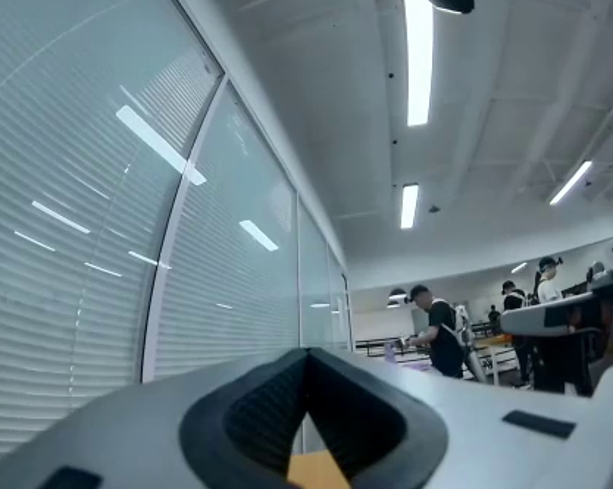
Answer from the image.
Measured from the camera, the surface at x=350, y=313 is 406 centimeters away.
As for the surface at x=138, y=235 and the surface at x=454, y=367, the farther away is the surface at x=454, y=367.
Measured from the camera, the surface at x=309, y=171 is 248 centimeters away.
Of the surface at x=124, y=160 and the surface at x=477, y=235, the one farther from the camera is the surface at x=477, y=235.
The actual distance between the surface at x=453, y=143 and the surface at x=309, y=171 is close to 234 centimeters.
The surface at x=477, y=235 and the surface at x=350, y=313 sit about 310 centimeters from each other.
